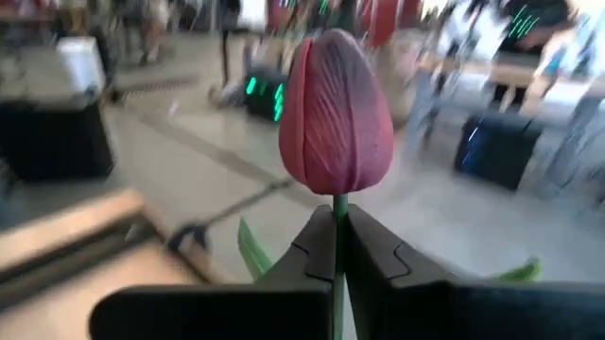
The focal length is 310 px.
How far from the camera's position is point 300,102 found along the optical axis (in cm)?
8.7

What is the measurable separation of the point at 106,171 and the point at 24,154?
49.9 centimetres

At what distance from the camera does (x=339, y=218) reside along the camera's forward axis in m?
0.092

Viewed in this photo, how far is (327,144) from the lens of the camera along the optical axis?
8.7 cm

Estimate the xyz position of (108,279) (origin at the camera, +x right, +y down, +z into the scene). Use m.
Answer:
(-0.292, 0.168, 0.459)

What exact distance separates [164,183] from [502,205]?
8.061 ft

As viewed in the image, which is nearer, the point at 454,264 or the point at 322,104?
the point at 322,104

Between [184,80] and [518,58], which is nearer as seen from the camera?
[518,58]

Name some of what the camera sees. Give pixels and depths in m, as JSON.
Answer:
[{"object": "dark maroon tulip", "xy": [336, 113], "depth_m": 0.086}]

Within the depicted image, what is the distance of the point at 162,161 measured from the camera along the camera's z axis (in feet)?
8.607

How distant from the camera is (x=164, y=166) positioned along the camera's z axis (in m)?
2.539

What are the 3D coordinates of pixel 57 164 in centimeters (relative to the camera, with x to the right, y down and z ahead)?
(-175.1, -2.4, 217.6)

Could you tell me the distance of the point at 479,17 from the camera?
2416 mm

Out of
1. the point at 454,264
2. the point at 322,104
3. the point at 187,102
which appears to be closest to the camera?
the point at 322,104

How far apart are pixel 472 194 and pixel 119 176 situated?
8.847 ft

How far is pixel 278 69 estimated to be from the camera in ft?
12.296

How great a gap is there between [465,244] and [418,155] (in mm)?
1268

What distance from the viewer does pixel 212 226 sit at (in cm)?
187.3
